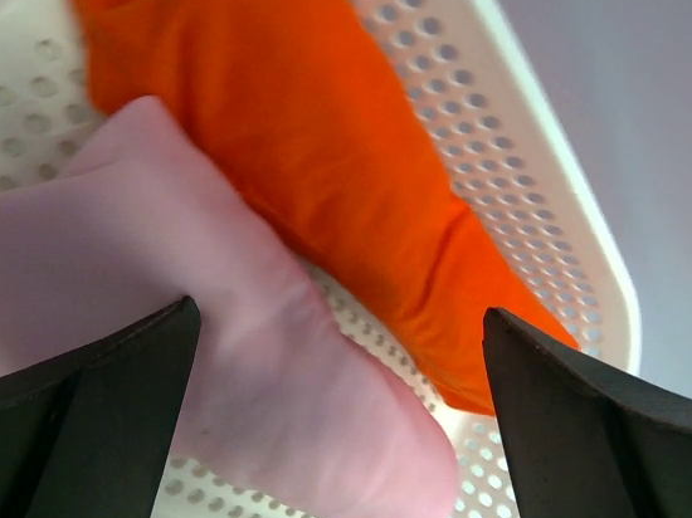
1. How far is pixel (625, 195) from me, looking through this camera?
The depth of pixel (625, 195) is 0.207 meters.
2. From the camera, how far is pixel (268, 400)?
The depth of pixel (268, 400) is 0.173 meters.
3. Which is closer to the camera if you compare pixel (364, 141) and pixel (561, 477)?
Of pixel (364, 141) and pixel (561, 477), the one in front from the camera's view is pixel (561, 477).
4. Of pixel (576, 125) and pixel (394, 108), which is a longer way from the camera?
In terms of distance to the camera, between pixel (576, 125) and pixel (394, 108) the larger belongs to pixel (576, 125).
